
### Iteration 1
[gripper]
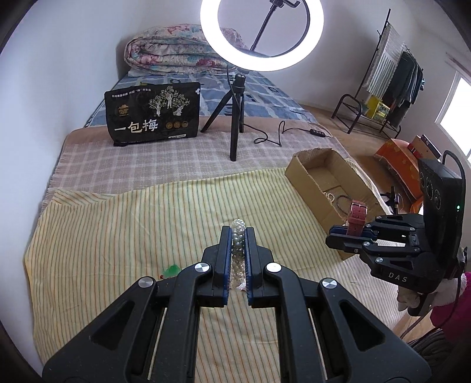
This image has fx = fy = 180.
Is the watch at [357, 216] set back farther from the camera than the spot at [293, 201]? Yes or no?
no
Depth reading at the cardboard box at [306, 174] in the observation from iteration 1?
35.4 cm

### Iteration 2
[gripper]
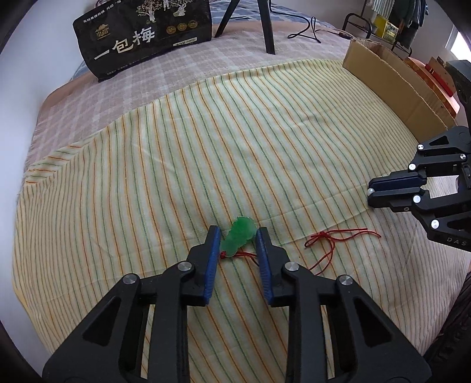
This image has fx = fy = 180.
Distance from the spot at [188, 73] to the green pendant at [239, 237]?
21.1 cm
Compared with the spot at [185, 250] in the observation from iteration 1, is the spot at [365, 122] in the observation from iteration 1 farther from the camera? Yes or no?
yes
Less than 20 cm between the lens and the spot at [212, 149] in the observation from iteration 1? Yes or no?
no
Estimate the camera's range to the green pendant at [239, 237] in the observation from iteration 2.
11.9 cm
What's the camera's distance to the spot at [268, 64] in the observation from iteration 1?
32.1 cm
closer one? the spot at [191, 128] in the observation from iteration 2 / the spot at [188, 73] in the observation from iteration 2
the spot at [191, 128] in the observation from iteration 2
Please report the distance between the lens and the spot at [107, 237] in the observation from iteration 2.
11.3 cm
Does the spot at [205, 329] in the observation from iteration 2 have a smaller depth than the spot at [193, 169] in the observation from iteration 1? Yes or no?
yes
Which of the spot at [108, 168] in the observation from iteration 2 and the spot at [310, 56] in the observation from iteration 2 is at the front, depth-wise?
the spot at [108, 168] in the observation from iteration 2
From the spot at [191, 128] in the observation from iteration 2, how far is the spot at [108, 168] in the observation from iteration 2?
8.7 cm
